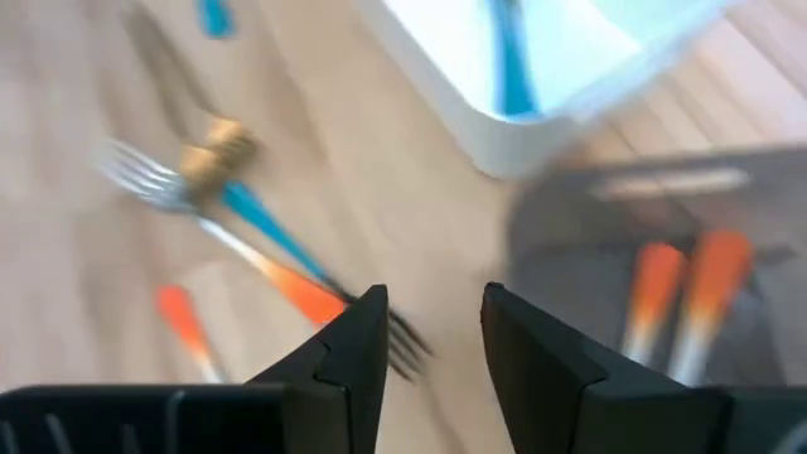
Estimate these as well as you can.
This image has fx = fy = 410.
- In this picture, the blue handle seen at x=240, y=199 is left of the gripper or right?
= left
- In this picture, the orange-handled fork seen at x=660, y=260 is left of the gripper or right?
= right
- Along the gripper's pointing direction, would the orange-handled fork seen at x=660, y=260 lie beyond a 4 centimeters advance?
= Yes.
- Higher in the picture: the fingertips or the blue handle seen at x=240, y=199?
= The blue handle seen at x=240, y=199.
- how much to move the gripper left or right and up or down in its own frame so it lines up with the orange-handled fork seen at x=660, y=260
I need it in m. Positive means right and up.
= [0.13, -0.03]
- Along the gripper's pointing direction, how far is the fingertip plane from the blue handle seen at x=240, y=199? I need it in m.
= 0.16
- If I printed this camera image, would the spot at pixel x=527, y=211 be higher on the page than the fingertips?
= Yes.
